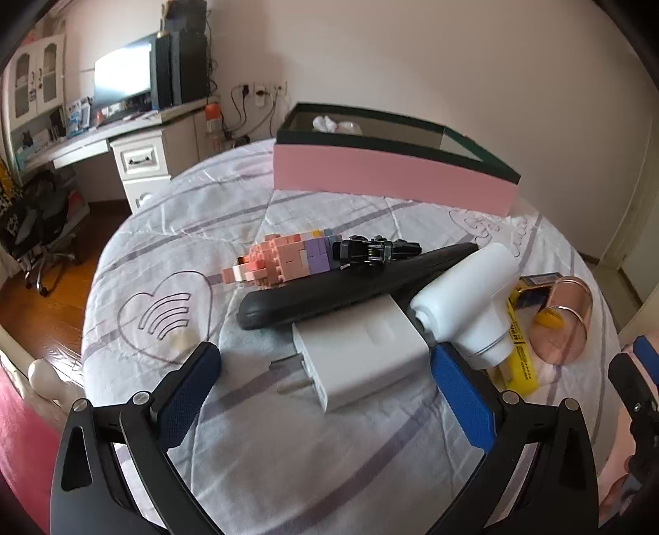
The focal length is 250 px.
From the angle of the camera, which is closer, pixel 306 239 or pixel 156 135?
pixel 306 239

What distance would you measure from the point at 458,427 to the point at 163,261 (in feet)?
0.643

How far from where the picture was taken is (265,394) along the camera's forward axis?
0.318 feet

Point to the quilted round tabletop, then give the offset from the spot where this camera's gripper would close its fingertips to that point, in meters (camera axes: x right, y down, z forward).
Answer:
[288, 461], offset (-0.013, 0.038, -0.054)

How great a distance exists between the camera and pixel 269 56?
89.7 cm

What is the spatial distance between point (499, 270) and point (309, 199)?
0.168 meters

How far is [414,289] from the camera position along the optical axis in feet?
0.413

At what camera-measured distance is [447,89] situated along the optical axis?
960 millimetres

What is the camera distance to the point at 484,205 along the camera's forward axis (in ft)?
0.796

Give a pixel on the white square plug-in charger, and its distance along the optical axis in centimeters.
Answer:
(357,350), 9.9 centimeters

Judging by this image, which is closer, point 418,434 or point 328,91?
point 418,434

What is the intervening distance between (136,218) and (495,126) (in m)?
1.658

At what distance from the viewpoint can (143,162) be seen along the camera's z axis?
0.757 m

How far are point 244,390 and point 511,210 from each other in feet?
1.187

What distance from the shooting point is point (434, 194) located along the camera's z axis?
0.238m

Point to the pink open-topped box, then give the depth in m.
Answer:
[391,175], 0.225 m

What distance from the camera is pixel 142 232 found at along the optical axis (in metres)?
0.168

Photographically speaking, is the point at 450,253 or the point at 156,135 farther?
the point at 156,135

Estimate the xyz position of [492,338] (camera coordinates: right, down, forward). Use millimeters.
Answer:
(78, 31, 94)

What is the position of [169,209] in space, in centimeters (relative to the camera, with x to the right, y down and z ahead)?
(-13.7, -5.4, 19.2)
